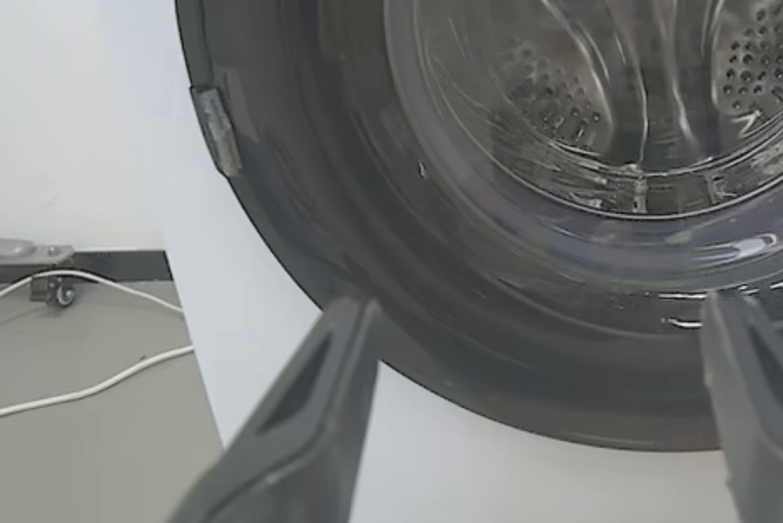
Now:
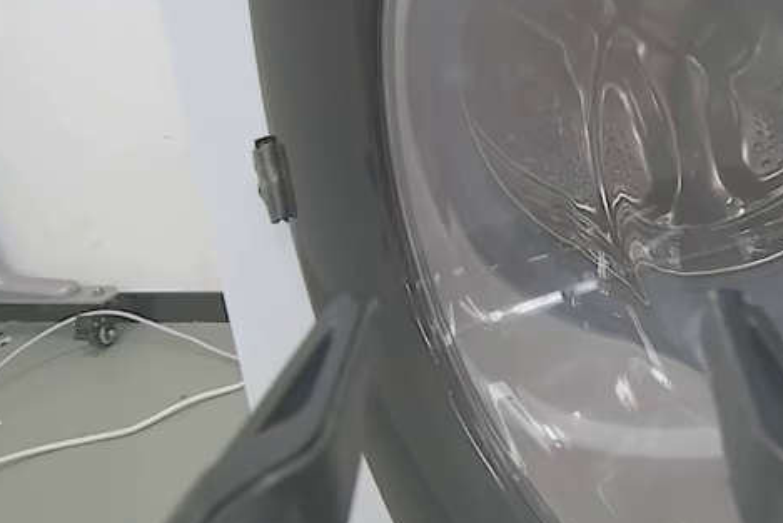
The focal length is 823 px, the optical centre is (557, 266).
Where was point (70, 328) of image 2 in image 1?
[26, 289]
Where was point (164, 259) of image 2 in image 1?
[119, 215]
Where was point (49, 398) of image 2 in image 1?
[5, 361]
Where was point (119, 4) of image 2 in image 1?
out of view
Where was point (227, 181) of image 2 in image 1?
[171, 131]
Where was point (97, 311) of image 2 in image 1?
[53, 271]
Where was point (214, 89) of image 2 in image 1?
[144, 29]
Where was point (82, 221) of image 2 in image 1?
[34, 179]
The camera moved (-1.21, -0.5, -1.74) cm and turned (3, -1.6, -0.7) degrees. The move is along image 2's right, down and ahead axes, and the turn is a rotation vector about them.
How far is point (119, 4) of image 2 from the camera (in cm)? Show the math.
Same point in image 1: out of view, so can't triangulate
Depth by eye ≈ 103.9 cm
